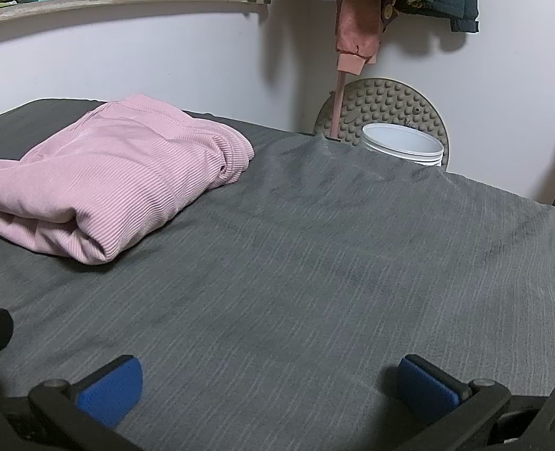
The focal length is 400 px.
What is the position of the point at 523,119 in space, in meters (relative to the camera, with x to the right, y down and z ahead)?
(0.856, -0.389, 1.171)

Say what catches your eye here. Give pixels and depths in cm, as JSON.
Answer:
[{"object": "white bucket", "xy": [401, 144], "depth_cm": 106.7}]

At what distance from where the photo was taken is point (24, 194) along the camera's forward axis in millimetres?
183

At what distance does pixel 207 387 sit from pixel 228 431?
2.0cm

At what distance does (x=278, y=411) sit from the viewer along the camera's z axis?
0.422 ft

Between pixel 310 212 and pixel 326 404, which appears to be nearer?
pixel 326 404

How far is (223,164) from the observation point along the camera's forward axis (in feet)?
0.84

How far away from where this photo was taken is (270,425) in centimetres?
12.3

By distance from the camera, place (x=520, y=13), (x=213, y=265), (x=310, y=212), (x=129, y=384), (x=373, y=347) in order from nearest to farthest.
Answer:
1. (x=129, y=384)
2. (x=373, y=347)
3. (x=213, y=265)
4. (x=310, y=212)
5. (x=520, y=13)

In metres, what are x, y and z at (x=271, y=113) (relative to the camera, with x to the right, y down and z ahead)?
(-0.019, -0.363, 1.253)

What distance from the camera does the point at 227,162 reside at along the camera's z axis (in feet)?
0.85

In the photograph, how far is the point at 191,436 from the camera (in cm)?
11.7

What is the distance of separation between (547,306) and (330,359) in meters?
0.13

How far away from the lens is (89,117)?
0.881 ft

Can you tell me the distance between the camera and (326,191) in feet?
0.87

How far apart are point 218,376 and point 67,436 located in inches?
3.25

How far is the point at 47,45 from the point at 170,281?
0.53 metres

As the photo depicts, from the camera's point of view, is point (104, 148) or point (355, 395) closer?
point (355, 395)
